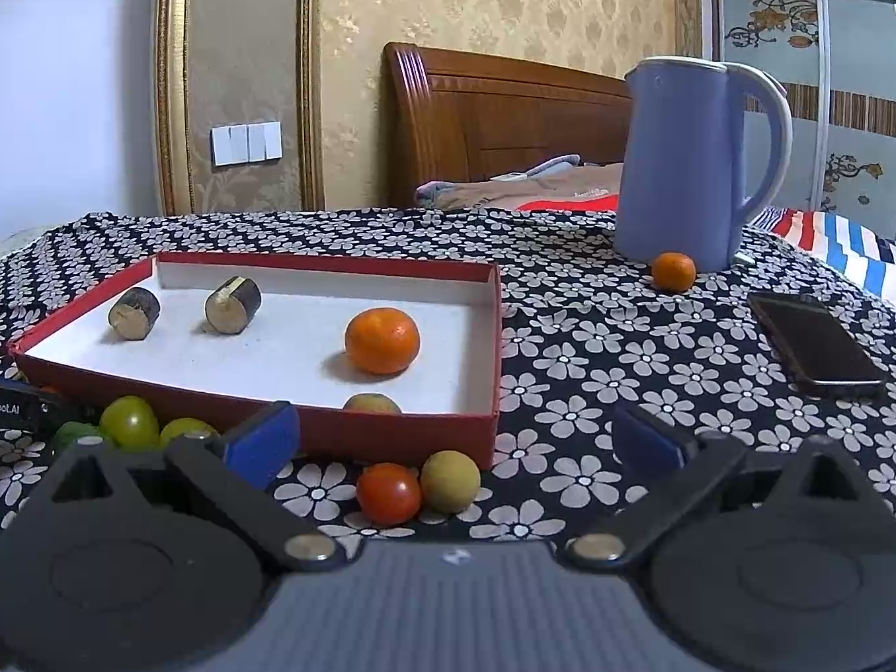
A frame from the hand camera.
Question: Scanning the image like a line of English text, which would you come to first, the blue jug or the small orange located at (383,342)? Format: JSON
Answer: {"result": "the small orange"}

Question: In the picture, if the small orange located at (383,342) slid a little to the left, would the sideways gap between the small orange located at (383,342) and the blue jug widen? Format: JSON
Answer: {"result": "yes"}

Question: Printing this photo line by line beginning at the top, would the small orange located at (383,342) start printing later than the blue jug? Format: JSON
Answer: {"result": "yes"}

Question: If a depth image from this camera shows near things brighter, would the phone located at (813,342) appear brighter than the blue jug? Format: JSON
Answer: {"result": "yes"}

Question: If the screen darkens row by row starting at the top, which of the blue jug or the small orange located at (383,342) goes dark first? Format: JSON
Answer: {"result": "the blue jug"}

